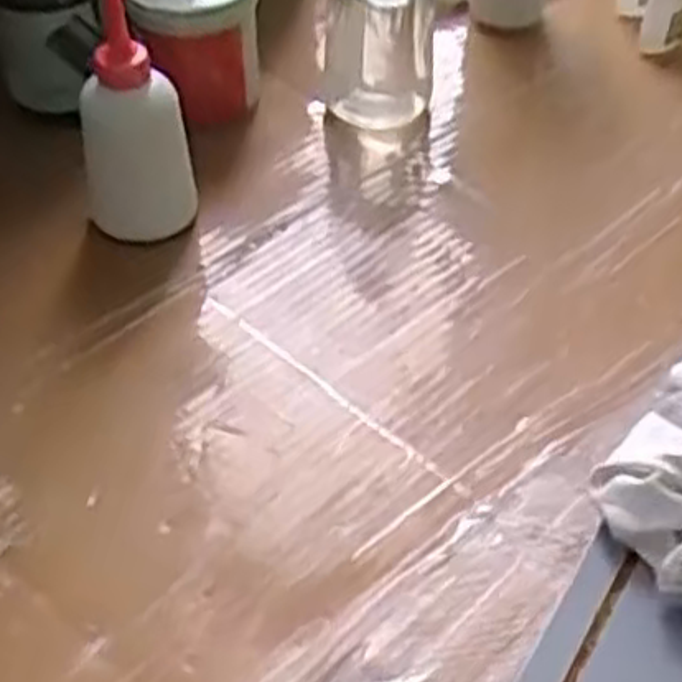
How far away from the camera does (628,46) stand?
3.057ft

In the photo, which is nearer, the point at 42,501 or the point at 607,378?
the point at 42,501

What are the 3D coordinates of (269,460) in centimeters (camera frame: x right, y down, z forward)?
(-3.7, 6.2, 58.8)

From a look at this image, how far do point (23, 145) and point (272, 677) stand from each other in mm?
408

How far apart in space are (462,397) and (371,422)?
53mm

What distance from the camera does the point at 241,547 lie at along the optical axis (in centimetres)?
54.3

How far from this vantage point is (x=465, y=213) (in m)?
0.790

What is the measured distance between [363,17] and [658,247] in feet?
0.812

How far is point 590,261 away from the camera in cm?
70.8

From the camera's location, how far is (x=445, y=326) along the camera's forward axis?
2.194 feet

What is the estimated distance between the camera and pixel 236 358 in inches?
24.96

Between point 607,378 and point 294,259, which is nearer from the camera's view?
point 607,378

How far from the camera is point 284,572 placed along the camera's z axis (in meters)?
0.538

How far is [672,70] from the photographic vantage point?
0.891m

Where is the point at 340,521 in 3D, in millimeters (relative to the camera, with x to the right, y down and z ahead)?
(0, 89, 558)

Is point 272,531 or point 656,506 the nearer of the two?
point 656,506

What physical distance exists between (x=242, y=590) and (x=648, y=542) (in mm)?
220

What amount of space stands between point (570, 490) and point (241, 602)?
0.175 metres

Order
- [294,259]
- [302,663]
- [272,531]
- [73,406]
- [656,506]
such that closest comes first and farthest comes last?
[656,506] < [302,663] < [272,531] < [73,406] < [294,259]

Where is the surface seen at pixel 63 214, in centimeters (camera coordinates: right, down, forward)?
(-16.9, -7.6, 70.6)

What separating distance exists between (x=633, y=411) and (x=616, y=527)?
0.811 ft

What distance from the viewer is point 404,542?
54.7 centimetres

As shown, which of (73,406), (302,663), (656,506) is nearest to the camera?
(656,506)
